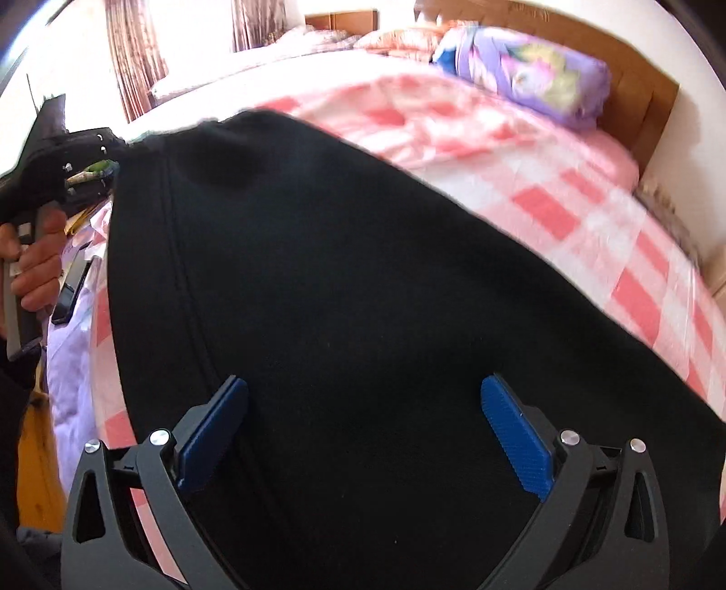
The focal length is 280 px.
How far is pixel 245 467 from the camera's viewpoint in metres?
0.093

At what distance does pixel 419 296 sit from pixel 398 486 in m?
0.087

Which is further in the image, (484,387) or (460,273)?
(460,273)

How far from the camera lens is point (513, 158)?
239mm

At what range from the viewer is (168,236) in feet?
0.513

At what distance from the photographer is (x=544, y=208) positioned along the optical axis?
0.635 ft

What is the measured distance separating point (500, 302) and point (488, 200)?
10.5 cm

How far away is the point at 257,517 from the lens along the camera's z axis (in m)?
0.081

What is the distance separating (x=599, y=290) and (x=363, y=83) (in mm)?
423

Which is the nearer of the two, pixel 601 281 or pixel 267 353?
pixel 267 353

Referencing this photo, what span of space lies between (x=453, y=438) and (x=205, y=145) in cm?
29.1

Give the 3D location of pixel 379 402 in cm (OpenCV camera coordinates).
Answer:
(0.6, 4.1, 10.8)

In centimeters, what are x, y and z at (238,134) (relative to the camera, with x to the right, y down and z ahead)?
(-11.9, -15.8, 21.1)

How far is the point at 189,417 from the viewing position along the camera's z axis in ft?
0.244

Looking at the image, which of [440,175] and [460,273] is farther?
[440,175]

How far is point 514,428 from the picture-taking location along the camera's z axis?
0.077 m

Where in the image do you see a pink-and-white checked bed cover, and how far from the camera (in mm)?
(590, 218), 192 mm

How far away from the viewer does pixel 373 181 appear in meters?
0.172
